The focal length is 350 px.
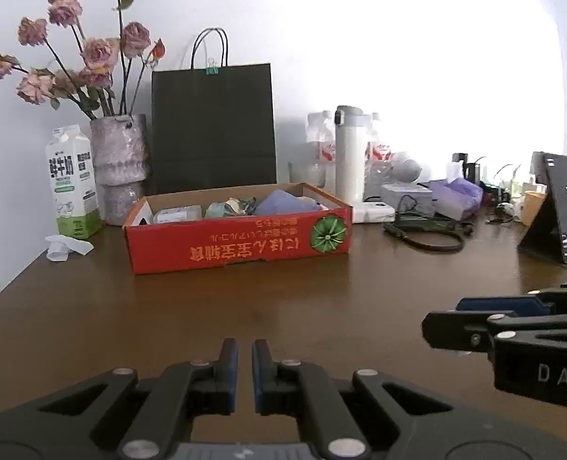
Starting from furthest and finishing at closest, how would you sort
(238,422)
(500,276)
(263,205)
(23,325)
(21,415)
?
(263,205), (500,276), (23,325), (238,422), (21,415)

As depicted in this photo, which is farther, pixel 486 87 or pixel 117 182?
pixel 486 87

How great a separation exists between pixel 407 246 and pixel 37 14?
39.76 inches

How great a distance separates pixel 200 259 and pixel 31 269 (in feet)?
1.00

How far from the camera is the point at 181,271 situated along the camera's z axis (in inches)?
18.73

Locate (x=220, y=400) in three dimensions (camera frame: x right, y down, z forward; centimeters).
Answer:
(-1.7, 4.7, 8.7)

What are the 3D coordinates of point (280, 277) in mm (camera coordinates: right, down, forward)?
(-3, 62, 457)

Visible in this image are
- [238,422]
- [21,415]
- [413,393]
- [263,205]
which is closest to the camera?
[21,415]

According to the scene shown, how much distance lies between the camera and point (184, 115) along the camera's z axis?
0.67 m

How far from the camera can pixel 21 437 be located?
0.05 meters

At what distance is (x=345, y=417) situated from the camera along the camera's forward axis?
0.07m

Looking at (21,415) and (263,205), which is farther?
(263,205)

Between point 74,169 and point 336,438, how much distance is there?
27.14 inches

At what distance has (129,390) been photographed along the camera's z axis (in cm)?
7.6

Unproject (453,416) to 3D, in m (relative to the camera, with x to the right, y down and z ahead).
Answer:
(0.039, 0.040, 0.064)

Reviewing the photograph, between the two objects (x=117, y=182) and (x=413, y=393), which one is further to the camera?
(x=117, y=182)

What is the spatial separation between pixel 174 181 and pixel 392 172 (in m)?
0.53

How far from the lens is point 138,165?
686mm

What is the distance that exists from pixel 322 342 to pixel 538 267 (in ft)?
1.42

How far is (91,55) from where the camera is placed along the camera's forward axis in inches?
20.08

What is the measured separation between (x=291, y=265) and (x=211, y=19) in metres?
0.62

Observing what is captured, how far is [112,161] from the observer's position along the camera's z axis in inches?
25.82

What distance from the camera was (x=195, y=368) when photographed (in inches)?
3.64
